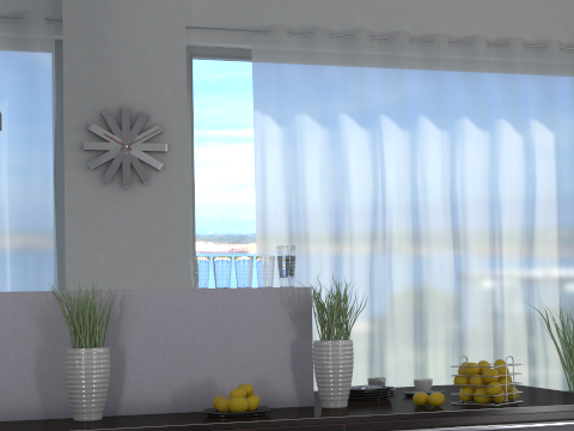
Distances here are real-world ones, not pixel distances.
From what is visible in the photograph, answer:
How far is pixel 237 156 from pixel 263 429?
12.9ft

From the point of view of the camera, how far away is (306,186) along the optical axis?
7.10 metres

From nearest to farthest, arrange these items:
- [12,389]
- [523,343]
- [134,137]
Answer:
[12,389]
[134,137]
[523,343]

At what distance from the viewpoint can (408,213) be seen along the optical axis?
7.15 m

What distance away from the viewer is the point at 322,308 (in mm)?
3874

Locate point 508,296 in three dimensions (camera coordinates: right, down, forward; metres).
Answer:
(1.55, 0.56, 7.28)

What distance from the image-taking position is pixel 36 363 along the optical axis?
3.79 meters

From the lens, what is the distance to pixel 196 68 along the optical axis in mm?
7212

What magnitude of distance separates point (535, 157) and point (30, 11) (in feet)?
11.4

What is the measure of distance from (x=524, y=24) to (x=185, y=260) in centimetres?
296

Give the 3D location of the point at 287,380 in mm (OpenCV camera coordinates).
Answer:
(3, 613, 3945)

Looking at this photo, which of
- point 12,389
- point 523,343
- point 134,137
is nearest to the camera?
point 12,389

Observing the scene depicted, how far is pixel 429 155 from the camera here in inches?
286

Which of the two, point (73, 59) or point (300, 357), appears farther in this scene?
point (73, 59)

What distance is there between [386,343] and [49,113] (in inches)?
103

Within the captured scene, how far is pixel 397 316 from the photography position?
7101 mm

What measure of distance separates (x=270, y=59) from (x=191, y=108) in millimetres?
615

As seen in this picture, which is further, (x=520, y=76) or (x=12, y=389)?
(x=520, y=76)

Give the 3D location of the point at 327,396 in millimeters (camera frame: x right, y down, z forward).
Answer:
(145, 657, 3822)

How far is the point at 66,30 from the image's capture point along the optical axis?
680cm

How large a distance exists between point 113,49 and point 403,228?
219 centimetres

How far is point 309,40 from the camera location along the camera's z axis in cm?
717

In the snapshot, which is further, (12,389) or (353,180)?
(353,180)
